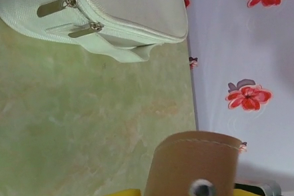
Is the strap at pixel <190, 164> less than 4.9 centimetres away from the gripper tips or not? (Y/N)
Y

